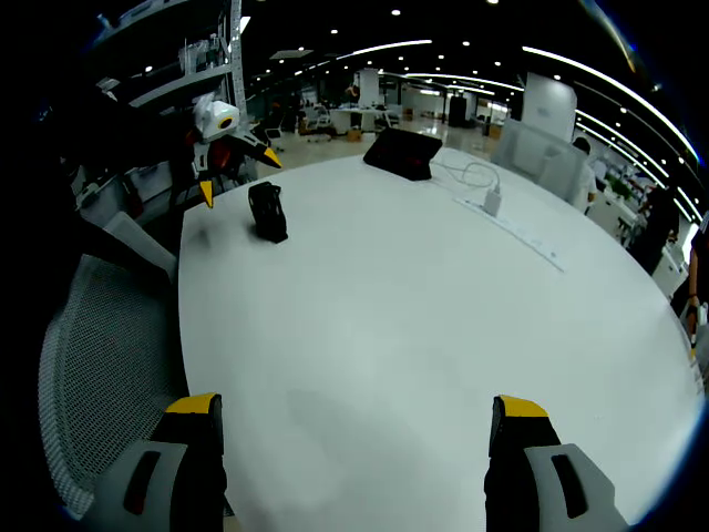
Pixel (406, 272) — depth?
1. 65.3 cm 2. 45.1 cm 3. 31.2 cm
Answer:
3. 31.2 cm
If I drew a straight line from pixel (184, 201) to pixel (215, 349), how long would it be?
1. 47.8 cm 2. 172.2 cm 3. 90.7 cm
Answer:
3. 90.7 cm
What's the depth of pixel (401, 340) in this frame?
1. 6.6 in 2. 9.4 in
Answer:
2. 9.4 in
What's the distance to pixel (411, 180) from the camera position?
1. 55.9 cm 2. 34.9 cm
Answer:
1. 55.9 cm
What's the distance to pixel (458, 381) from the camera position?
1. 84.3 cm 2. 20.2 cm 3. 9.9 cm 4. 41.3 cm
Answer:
2. 20.2 cm
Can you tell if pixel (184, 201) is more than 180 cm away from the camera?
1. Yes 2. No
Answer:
2. No
